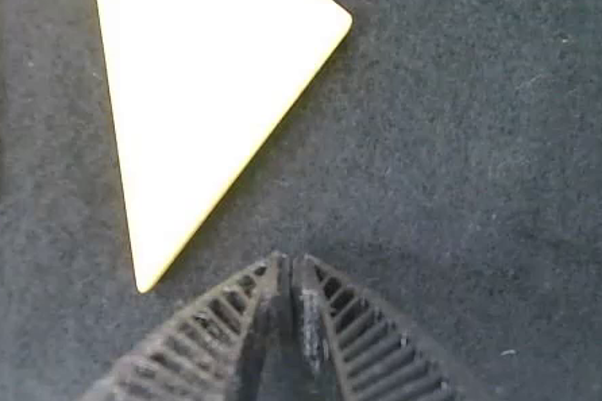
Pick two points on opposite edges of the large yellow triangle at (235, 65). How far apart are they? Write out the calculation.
Real size ~ 5.5 cm
Opposite edges: (108, 84), (333, 52)
Apparent size = sqrt((333 - 108)**2 + (84 - 52)**2) = 227 px
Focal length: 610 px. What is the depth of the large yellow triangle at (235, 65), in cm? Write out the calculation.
Depth = focal length * real size / apparent size = 610 * 5.5 / 227 = 14.8 cm
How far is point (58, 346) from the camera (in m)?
0.148
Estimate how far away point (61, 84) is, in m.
0.152
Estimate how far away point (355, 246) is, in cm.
15.1
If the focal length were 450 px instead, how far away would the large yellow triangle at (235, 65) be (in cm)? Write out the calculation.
Depth = focal length * real size / apparent size = 450 * 5.5 / 227 = 10.9 cm
